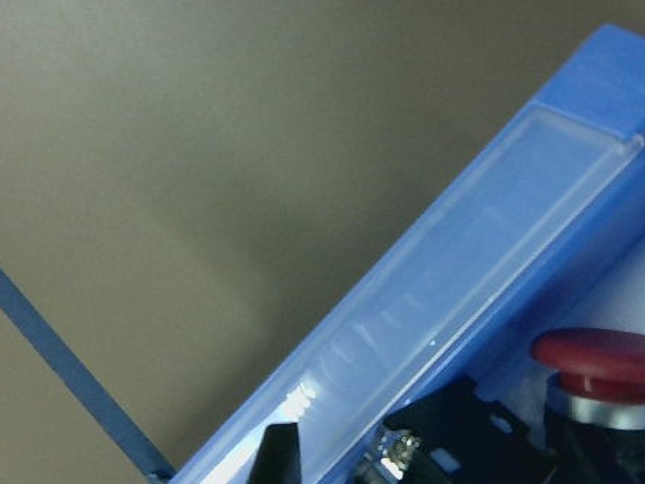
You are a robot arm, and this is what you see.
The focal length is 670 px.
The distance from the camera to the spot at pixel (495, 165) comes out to 16 centimeters.
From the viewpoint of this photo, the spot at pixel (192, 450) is 25 centimeters away.
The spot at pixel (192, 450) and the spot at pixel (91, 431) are 4 centimeters apart.
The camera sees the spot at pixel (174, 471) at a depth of 25 centimeters.
